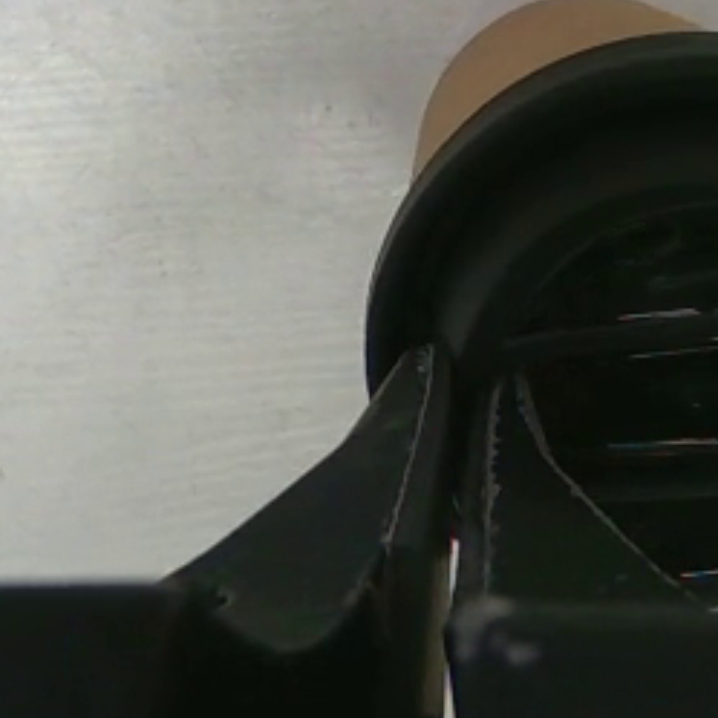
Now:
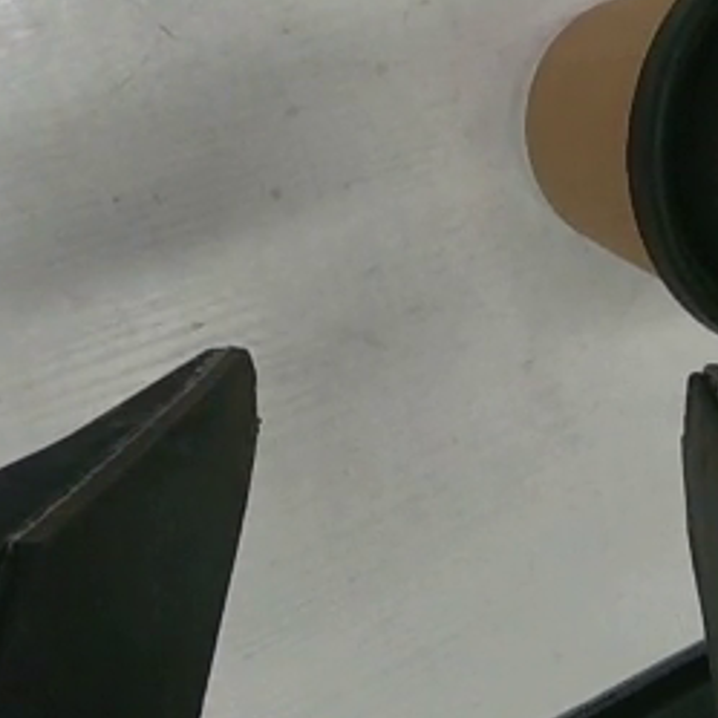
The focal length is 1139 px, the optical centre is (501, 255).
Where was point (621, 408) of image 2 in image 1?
out of view
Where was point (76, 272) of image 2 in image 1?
[270, 169]
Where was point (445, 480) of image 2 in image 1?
hidden
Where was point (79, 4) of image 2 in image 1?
out of view
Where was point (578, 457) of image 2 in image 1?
out of view
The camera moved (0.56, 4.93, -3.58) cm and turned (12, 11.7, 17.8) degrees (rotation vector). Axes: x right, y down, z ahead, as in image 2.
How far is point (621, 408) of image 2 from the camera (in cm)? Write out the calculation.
Same point in image 1: out of view, so can't triangulate
Depth ≈ 32.4 cm
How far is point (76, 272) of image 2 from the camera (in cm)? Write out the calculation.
Same point in image 1: (270, 169)
Lens distortion: small
With the camera's turn undone = (270, 169) rotated by (-12, -11.7, -17.8) degrees = (33, 527)
Shift in y = 527 - 272 = 255 px
Pixels from centre = 527 - 255 = 272 px
Depth = (focal length * move down - pixels from centre * move ahead) / shift = (1139 * 4.93 - 272 * (-3.58)) / 255 = (5615.27 - (-973.76)) / 255 = 6589.03 / 255 = 25.8 cm
